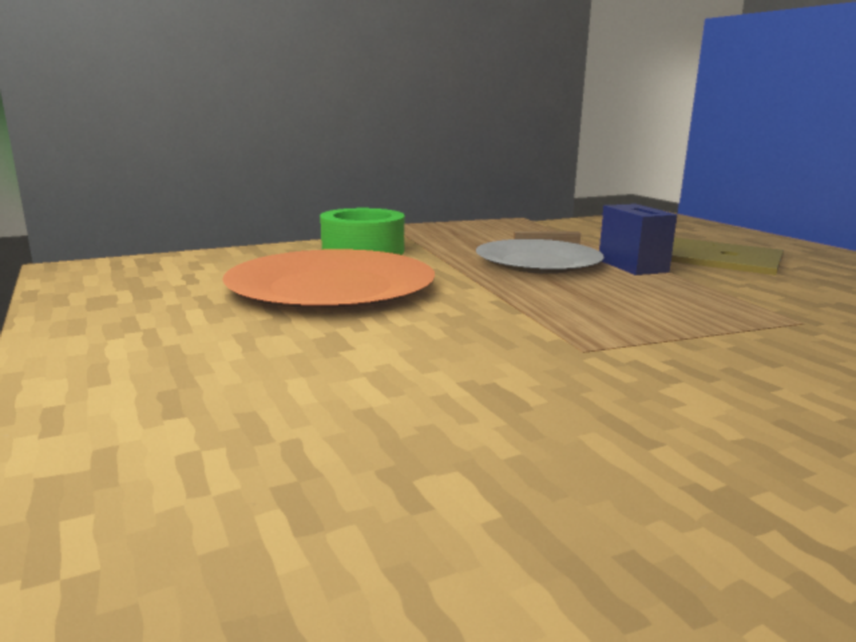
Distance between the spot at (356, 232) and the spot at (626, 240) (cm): 32.2
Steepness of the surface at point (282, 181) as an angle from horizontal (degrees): 90
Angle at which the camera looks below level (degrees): 19
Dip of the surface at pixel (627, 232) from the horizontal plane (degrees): 90
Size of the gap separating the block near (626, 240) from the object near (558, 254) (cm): 0.6
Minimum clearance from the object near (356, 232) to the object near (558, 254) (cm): 9.7
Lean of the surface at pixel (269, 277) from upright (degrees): 73
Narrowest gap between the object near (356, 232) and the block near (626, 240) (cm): 24.9
